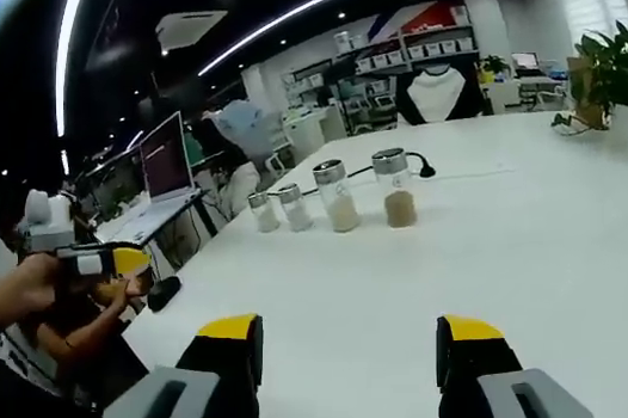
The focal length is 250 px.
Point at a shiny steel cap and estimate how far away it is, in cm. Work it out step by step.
Pixel: (391, 161)
Opposite edges: (372, 164), (406, 158)
Size in pixels = sqrt((406 - 372)**2 + (164 - 158)**2) = 35 px
Actual size ~ 5.4 cm
Distance = focal length * actual size / size in pixels = 250 * 5.4 / 35 = 38.6 cm
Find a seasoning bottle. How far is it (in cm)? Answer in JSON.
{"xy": [330, 173], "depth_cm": 41.3}
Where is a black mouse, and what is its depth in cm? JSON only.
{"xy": [165, 289], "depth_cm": 40.2}
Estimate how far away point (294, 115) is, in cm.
375.9
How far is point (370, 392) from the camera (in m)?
0.19
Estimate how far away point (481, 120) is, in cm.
91.1
